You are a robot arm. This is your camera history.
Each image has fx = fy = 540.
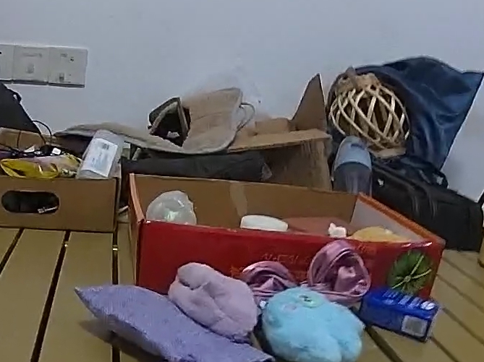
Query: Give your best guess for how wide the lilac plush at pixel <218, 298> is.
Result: Roughly 1.6 inches.
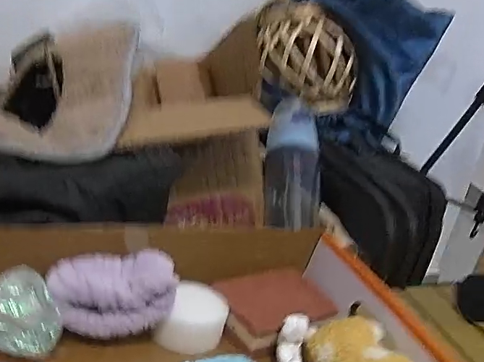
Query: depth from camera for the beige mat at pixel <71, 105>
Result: Roughly 23.2 inches.
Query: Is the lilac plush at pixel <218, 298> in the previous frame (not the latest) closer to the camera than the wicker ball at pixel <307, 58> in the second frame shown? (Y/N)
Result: Y.
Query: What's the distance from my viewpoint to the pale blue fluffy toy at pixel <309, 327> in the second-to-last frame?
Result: Roughly 15.5 inches.
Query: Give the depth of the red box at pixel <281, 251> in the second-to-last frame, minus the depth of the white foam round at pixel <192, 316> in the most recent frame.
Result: 3.3 inches.
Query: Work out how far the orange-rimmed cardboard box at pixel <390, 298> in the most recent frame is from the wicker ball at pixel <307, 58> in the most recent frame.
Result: Roughly 22.3 inches.
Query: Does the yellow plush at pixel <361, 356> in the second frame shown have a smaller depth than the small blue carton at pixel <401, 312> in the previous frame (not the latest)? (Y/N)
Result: Y.
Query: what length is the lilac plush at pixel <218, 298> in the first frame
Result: Roughly 2.9 inches.
